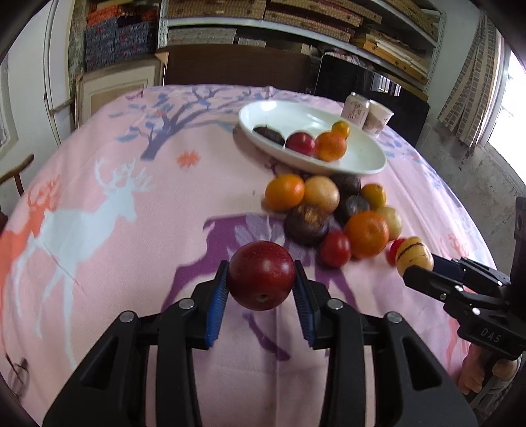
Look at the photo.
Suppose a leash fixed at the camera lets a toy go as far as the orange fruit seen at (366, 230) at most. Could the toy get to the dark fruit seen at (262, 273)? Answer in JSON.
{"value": "yes"}
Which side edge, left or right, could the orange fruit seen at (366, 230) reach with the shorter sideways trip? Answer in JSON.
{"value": "right"}
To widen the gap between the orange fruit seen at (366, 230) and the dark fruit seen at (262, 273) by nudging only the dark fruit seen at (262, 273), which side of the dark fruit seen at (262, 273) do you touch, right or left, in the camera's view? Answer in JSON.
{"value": "right"}
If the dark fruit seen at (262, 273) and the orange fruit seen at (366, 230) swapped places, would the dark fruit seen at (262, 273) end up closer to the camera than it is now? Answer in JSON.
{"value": "no"}
